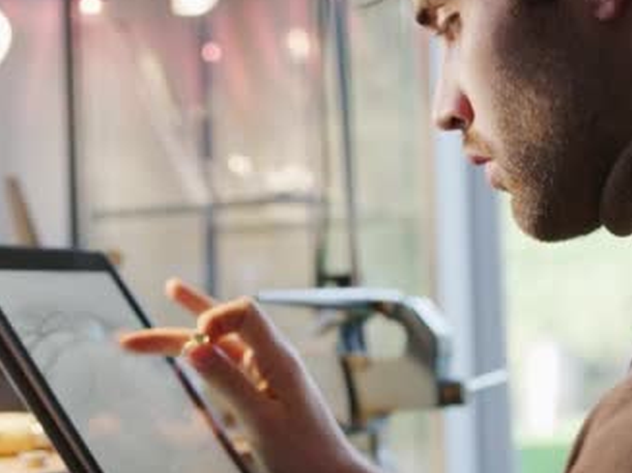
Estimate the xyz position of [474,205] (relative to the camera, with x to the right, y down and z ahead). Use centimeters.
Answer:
(38, -7, 270)

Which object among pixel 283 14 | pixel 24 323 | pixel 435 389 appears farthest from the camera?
pixel 283 14

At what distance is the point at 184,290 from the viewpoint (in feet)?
3.53

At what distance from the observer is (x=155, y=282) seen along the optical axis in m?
2.88

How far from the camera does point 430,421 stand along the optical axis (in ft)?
8.38

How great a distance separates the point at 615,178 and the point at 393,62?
185cm

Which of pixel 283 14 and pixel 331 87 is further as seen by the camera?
pixel 283 14

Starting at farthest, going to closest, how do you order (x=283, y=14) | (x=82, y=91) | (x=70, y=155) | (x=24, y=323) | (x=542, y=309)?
1. (x=283, y=14)
2. (x=542, y=309)
3. (x=82, y=91)
4. (x=70, y=155)
5. (x=24, y=323)

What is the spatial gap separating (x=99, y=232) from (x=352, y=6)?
82cm

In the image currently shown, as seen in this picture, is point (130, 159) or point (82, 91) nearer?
point (82, 91)

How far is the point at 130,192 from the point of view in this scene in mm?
2952

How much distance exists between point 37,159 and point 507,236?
115 cm

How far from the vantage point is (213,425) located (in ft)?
3.38

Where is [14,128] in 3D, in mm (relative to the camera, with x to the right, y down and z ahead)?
(-605, -218, 2184)

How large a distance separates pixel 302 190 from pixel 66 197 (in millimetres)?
812

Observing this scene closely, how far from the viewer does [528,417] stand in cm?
278

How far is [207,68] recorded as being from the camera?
3.25 m

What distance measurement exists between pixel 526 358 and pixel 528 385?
0.07 metres

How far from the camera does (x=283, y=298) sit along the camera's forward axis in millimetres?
1528

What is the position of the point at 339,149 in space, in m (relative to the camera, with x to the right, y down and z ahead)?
(0.05, -0.20, 2.53)

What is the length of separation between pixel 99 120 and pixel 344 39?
2.48 feet

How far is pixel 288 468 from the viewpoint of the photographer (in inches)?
42.3

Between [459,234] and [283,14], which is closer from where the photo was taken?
[459,234]
